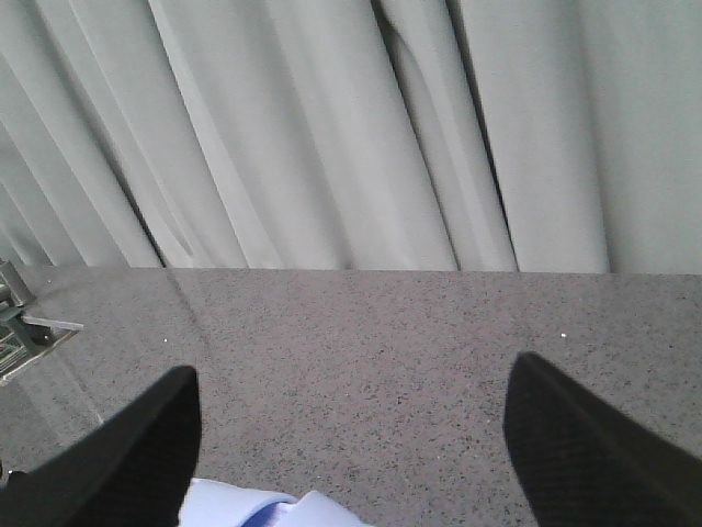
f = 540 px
> How far is it from the spot at (x=47, y=171) over to the spot at (x=60, y=228)? Give it in inches. Number only.
6
> farther from camera: the spot at (x=548, y=215) than the spot at (x=409, y=503)? True or false?
True.
> How far from the camera would you say the spot at (x=13, y=133) is? Give it in inches. Number only.
40
> What is the distance between the camera and the spot at (x=133, y=200)? Give it in inches. Number only.
39
> What's the z-distance of the spot at (x=60, y=228) from the camera? Give it in inches. Number only.
46
